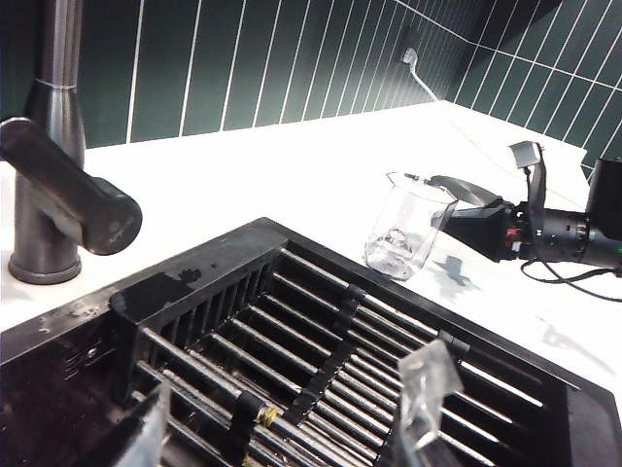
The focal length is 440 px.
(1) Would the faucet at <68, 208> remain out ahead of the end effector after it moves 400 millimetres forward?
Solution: no
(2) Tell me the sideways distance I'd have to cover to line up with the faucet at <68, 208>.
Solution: Around 5 inches left.
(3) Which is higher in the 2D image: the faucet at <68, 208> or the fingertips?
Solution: In the 2D image, the faucet at <68, 208> appears higher than the fingertips.
